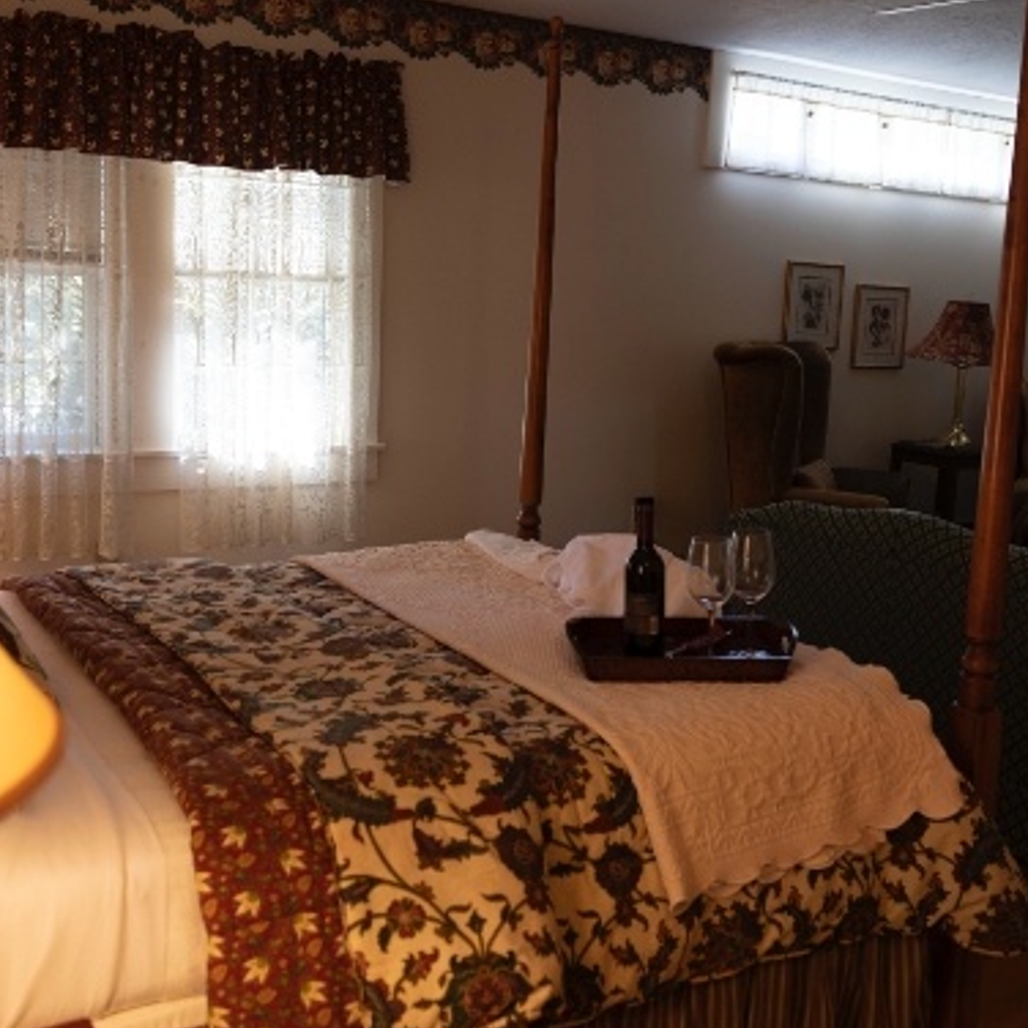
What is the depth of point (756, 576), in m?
2.42
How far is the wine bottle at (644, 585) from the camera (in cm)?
240.0
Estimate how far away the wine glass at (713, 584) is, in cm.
241.6
